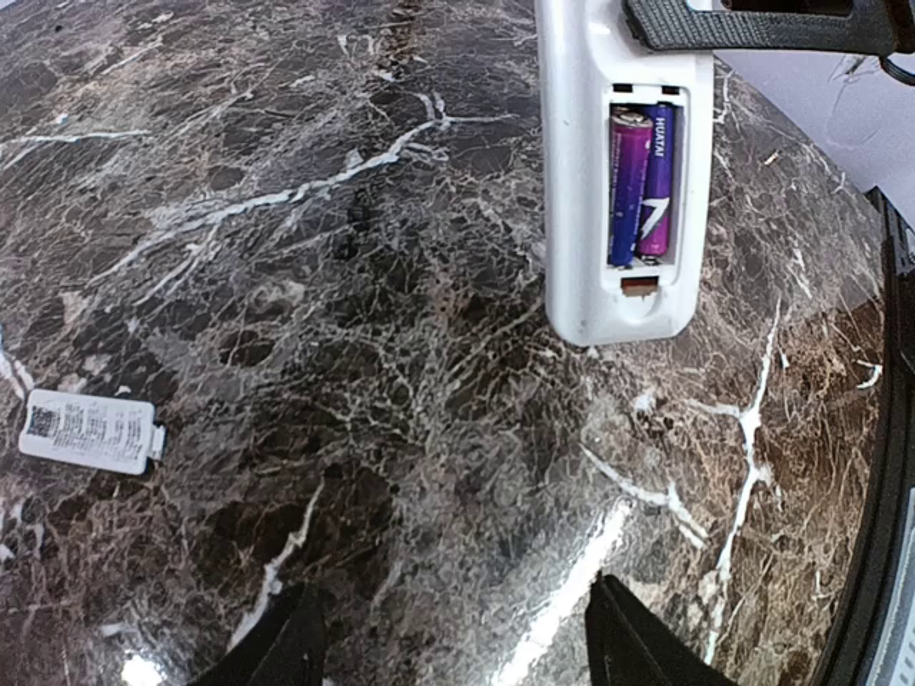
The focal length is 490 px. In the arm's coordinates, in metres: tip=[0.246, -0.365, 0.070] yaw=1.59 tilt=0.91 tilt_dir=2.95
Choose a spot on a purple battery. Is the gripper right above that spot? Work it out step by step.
Purple battery: pixel (659, 182)
Where the gripper would land: (407, 594)
Gap right in the image: about 0.049 m
Gap up in the image: about 0.098 m
Image right, in the arm's axes = (cos(yaw), sin(yaw)) = (cos(1.59), sin(1.59)) = (-0.019, 1.000)
Image up, in the arm's axes = (-sin(yaw), cos(yaw)) = (-1.000, -0.019)
Move = gap right * image right + gap up * image up = 0.049 * (-0.019, 1.000) + 0.098 * (-1.000, -0.019) = (-0.099, 0.047) m
Goal = tip + move = (0.246, -0.365) + (-0.099, 0.047) = (0.147, -0.318) m
Length of the move = sqrt((-0.099)^2 + 0.047^2) = 0.110 m
Lined up (within 0.02 m)? 0.110 >= 0.02, so no
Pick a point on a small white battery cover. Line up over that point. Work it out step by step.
Small white battery cover: pixel (93, 432)
Where the gripper would land: (407, 594)
Gap right in the image: about -0.108 m
Gap up in the image: about 0.041 m
Image right, in the arm's axes = (cos(yaw), sin(yaw)) = (cos(1.59), sin(1.59)) = (-0.019, 1.000)
Image up, in the arm's axes = (-sin(yaw), cos(yaw)) = (-1.000, -0.019)
Move = gap right * image right + gap up * image up = -0.108 * (-0.019, 1.000) + 0.041 * (-1.000, -0.019) = (-0.039, -0.109) m
Goal = tip + move = (0.246, -0.365) + (-0.039, -0.109) = (0.207, -0.474) m
Length of the move = sqrt((-0.039)^2 + (-0.109)^2) = 0.116 m
Already lined up (within 0.02 m)? 0.116 >= 0.02, so no
